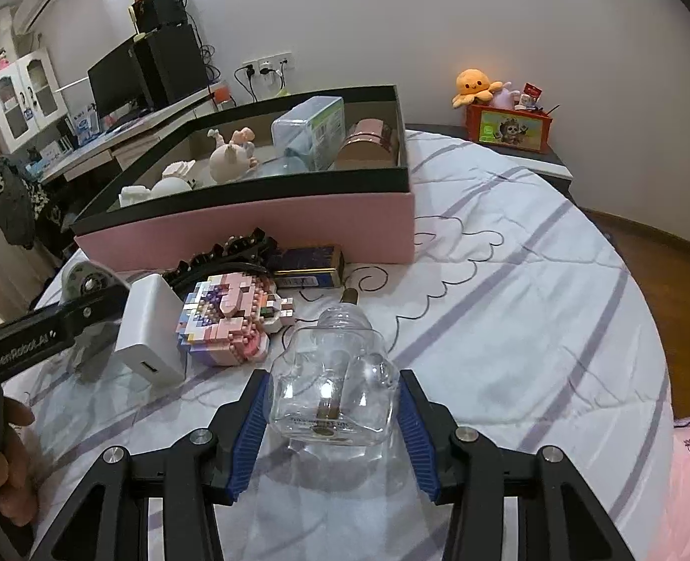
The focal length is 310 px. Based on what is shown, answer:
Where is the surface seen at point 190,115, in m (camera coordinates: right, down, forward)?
(-0.642, -0.717, 1.052)

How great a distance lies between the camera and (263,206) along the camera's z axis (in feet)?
0.523

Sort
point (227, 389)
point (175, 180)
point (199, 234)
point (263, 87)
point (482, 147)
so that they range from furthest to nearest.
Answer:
point (263, 87) → point (482, 147) → point (175, 180) → point (199, 234) → point (227, 389)

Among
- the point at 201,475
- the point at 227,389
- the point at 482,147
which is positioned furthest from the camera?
the point at 482,147

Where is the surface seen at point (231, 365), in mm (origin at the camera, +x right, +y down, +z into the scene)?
(-57, 42, 143)

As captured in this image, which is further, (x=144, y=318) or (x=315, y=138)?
(x=315, y=138)

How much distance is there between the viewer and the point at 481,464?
0.060 m

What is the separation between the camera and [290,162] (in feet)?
0.715

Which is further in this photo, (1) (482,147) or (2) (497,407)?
(1) (482,147)

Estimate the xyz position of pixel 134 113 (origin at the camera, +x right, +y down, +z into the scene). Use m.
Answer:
(-1.094, -0.914, 1.167)

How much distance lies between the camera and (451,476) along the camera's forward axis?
6.1 centimetres

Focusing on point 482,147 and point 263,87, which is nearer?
point 482,147

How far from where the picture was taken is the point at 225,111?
332mm

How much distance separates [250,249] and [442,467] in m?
0.144

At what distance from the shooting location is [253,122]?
0.340 m

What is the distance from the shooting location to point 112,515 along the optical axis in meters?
0.035

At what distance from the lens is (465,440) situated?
6.9cm

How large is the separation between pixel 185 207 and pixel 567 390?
0.749 ft

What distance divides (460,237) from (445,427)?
5.36 inches

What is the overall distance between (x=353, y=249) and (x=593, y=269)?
16.0 centimetres

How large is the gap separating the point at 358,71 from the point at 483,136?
1.917 ft

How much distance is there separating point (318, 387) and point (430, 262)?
103 mm

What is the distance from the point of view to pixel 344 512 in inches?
3.54
